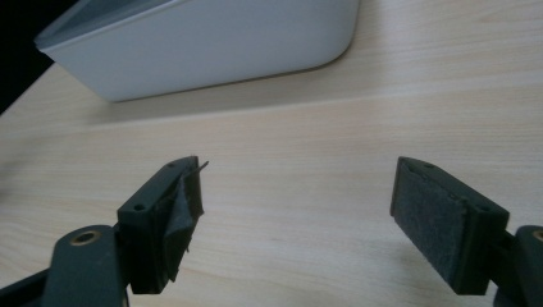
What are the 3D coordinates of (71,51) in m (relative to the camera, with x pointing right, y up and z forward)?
(-0.193, 0.098, 0.267)

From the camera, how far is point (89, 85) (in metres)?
0.307

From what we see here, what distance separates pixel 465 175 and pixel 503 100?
0.054 metres

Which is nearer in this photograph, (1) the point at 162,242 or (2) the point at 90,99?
(1) the point at 162,242

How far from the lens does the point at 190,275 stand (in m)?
0.159

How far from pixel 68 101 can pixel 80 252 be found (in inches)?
16.62

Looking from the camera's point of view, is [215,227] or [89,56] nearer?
[215,227]

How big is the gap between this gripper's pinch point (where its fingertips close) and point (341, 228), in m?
0.052

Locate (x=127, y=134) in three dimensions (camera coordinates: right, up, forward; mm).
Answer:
(-143, 18, 276)

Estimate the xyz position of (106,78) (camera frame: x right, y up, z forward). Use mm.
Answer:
(-172, 78, 291)

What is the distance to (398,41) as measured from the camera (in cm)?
21.0

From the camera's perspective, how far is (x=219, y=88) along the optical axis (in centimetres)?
26.3

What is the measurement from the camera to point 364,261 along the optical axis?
0.130 m

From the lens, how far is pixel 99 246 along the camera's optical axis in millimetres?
61

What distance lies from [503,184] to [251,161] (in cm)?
13.8

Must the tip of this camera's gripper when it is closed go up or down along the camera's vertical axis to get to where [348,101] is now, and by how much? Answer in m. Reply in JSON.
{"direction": "up", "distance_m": 0.042}

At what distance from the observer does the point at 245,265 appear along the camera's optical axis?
15.0 cm

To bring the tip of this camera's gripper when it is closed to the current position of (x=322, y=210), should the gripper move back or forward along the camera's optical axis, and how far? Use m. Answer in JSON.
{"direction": "forward", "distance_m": 0.040}

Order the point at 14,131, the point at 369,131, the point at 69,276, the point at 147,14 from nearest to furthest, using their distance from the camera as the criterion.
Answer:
the point at 69,276 → the point at 369,131 → the point at 147,14 → the point at 14,131

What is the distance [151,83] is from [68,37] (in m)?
0.080

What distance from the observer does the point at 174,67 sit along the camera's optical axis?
0.252 m

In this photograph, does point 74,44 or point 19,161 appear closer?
point 74,44

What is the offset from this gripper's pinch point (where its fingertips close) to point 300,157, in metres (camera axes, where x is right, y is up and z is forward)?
(0.010, 0.003, 0.068)

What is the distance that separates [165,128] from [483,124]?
9.37 inches

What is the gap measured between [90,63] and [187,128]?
130 mm

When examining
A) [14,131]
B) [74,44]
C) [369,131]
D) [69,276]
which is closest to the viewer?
[69,276]

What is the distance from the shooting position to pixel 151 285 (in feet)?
0.232
